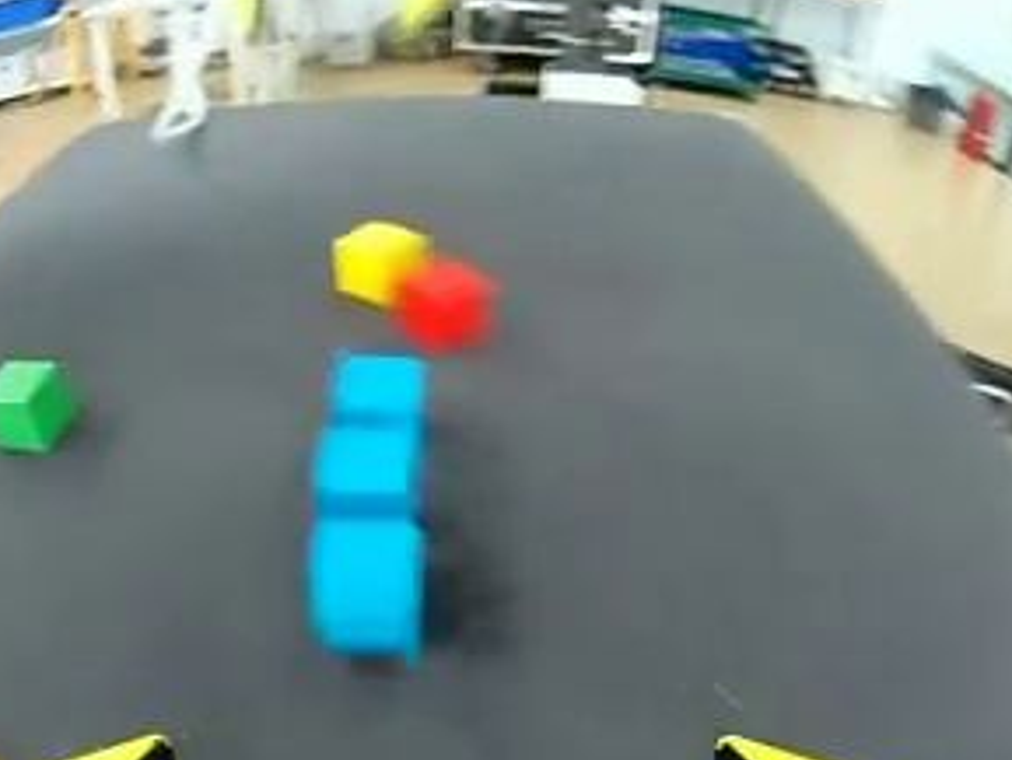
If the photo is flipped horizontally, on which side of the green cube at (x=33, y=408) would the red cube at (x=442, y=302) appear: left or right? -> Left
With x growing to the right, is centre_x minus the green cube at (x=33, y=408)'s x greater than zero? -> Yes
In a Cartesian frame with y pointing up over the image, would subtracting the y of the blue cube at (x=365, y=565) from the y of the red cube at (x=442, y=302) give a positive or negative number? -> Positive
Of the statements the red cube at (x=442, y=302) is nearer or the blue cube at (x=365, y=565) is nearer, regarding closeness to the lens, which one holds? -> The blue cube is nearer
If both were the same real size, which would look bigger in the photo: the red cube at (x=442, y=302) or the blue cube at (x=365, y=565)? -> The blue cube
